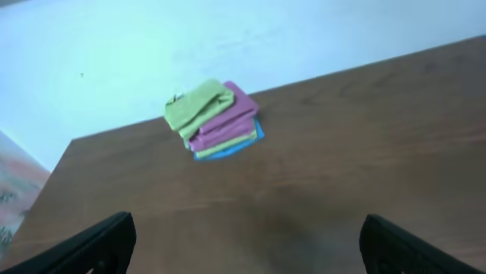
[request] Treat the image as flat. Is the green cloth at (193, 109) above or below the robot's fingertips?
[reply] In the image, the green cloth at (193, 109) is above the robot's fingertips.
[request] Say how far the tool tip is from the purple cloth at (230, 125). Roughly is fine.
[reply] I'd put it at 18 inches.
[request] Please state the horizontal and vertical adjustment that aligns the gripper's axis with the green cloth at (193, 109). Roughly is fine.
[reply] Move the gripper 4 inches left and 4 inches down.
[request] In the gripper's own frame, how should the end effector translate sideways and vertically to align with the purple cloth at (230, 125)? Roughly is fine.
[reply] It's 1 inch left and 6 inches down.
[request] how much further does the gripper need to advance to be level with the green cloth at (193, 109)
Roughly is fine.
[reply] Around 16 inches to go.
